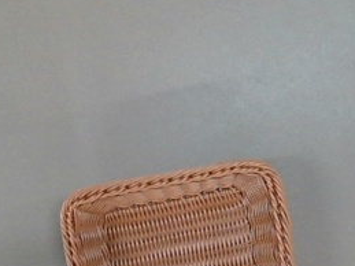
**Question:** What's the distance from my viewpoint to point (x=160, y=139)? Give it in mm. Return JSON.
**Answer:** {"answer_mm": 624}

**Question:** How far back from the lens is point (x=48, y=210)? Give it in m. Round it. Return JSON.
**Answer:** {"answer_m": 0.63}

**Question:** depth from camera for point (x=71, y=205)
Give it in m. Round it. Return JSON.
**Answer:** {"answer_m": 0.58}

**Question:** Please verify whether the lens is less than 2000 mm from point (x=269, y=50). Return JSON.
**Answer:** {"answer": true}

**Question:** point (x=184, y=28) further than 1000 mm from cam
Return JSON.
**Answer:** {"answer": false}

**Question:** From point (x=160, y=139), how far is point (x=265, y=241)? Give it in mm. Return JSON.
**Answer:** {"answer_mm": 168}

